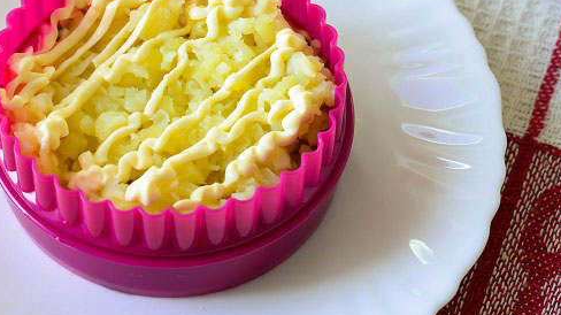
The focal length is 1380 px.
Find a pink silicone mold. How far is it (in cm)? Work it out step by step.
Pixel: (173, 266)
Edges: (35, 241), (310, 235)
Size in pixels = √((310 − 35)² + (241 − 235)²) = 275 px
Physical size ≈ 7.9 cm
Distance = focal length × physical size ÷ size in pixels = 1380 × 7.9 ÷ 275 = 39.6 cm
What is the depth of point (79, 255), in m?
0.39
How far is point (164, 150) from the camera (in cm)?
39.3
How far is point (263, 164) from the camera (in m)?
0.39
